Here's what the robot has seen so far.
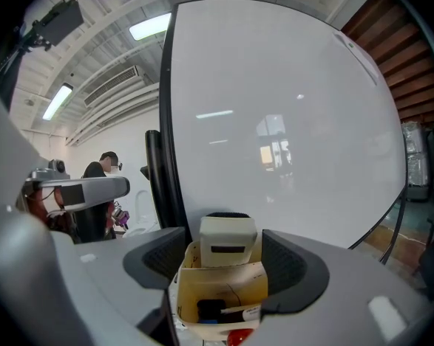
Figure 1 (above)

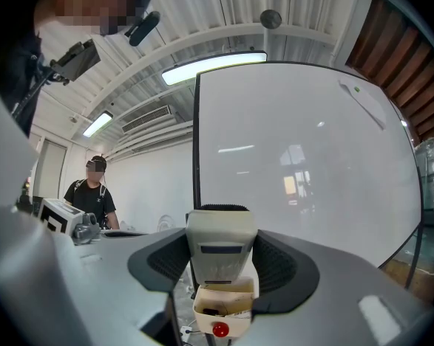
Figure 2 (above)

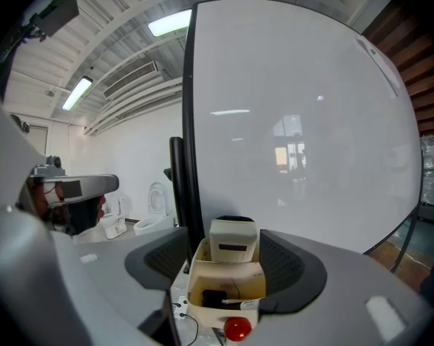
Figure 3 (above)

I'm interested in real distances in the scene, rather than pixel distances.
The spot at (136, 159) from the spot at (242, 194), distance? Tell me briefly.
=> Straight-line distance, the spot at (136, 159) to the spot at (242, 194): 287.3cm.
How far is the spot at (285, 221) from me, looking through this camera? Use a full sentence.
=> The camera sees the spot at (285, 221) at a depth of 15.5cm.
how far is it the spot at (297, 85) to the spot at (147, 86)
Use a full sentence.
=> Going straight from the spot at (297, 85) to the spot at (147, 86) covers 249.2cm.
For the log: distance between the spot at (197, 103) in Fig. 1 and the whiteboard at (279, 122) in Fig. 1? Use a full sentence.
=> The whiteboard at (279, 122) in Fig. 1 lies at a distance from the spot at (197, 103) in Fig. 1 of about 12.1cm.
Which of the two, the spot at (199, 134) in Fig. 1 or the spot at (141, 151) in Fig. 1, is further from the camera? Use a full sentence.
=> Of the spot at (199, 134) in Fig. 1 and the spot at (141, 151) in Fig. 1, the one sitting further away is the spot at (141, 151) in Fig. 1.
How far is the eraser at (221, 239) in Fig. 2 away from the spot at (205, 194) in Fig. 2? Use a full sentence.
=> The eraser at (221, 239) in Fig. 2 and the spot at (205, 194) in Fig. 2 sit about 20.2cm from each other.
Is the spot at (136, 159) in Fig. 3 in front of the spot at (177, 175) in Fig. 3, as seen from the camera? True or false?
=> false
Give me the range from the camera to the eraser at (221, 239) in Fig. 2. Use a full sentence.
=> The range from the camera to the eraser at (221, 239) in Fig. 2 is 7.3cm.
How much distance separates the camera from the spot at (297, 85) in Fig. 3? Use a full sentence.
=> Along the camera's viewing axis, the spot at (297, 85) in Fig. 3 is 13.7cm out.
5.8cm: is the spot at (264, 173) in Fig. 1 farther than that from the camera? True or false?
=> true
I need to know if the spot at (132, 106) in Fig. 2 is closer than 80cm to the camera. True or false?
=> false
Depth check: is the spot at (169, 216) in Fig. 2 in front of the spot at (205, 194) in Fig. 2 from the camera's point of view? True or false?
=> false
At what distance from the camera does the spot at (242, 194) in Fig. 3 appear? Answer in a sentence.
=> The distance from the camera to the spot at (242, 194) in Fig. 3 comes out to 16.1cm.
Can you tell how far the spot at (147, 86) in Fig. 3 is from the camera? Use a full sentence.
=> The photo places the spot at (147, 86) in Fig. 3 at a depth of 158.2cm.
